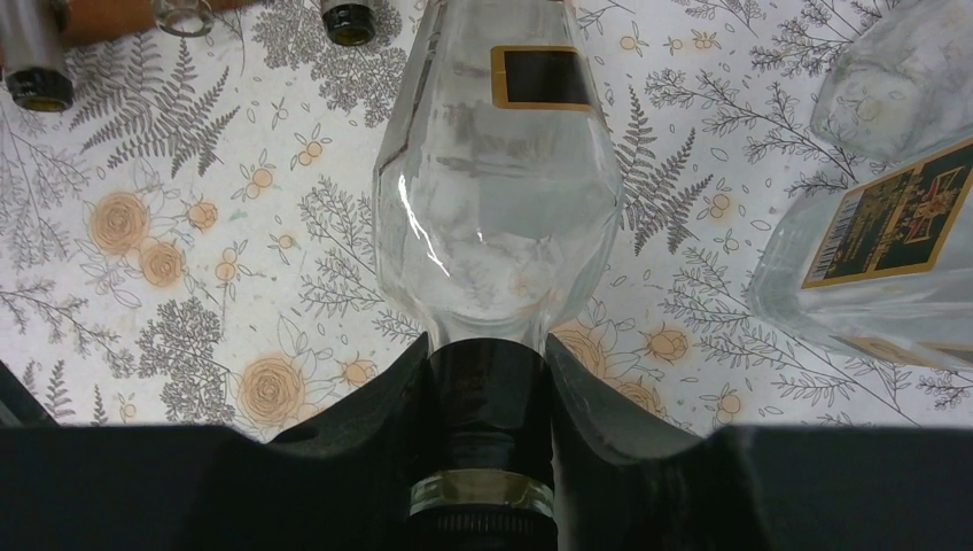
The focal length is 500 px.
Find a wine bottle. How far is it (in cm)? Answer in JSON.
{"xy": [499, 219], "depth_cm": 12.5}
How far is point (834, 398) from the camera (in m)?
0.258
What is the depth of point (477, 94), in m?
0.140
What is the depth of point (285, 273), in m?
0.295
